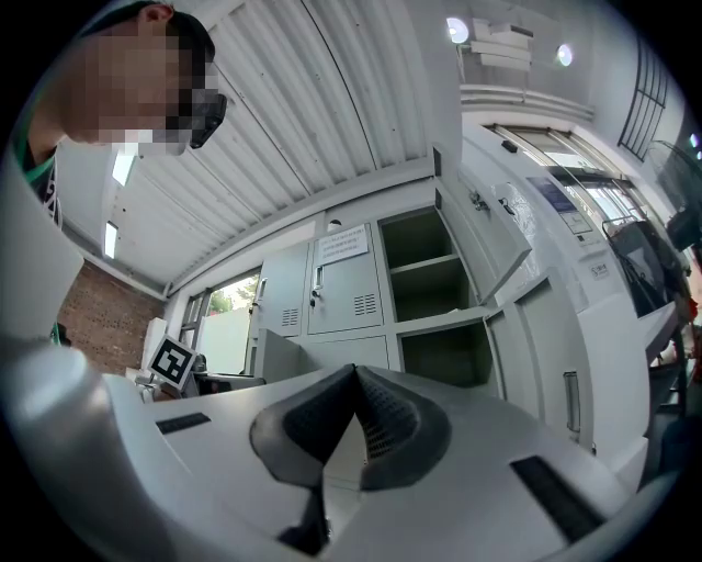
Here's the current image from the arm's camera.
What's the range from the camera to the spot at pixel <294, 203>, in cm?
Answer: 167.4
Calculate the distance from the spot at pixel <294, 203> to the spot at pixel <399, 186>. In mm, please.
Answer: 1126
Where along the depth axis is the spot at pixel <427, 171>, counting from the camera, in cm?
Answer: 123.4
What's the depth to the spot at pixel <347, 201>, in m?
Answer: 1.545
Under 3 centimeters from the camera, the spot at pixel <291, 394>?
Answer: Nope.
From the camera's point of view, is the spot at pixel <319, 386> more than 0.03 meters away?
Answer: Yep.
